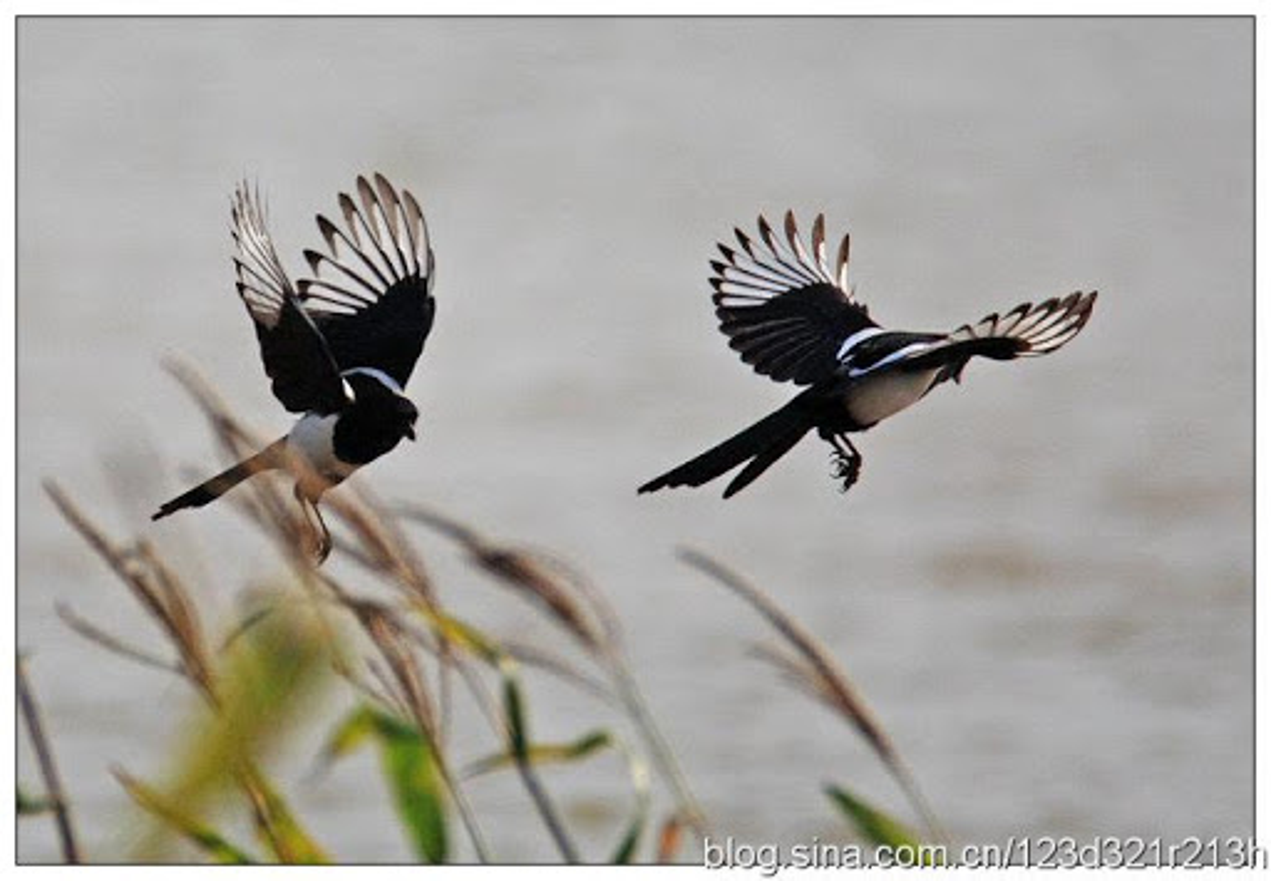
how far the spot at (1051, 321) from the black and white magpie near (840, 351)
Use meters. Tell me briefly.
It comes to 0.21 m.

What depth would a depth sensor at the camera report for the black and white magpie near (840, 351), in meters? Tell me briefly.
About 2.68 m.

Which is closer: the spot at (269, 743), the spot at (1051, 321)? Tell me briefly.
That would be the spot at (1051, 321).

